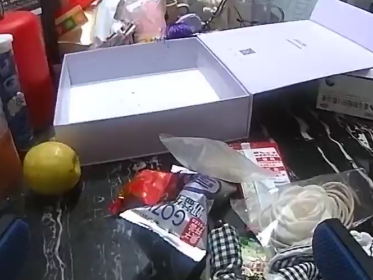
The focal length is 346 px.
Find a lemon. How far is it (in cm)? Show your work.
Location: (51, 168)
Edge pixels: (49, 197), (54, 140)
Size in the image = √((54 − 49)² + (197 − 140)²) = 57 px
Physical size ≈ 5.7 cm
Distance from the camera = focal length × physical size / size in the image = 346 × 5.7 / 57 = 34.6 cm
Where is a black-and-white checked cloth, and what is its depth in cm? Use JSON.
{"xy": [222, 278], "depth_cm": 21.8}
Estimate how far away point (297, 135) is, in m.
0.412
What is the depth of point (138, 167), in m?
0.377
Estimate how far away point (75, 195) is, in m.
0.344
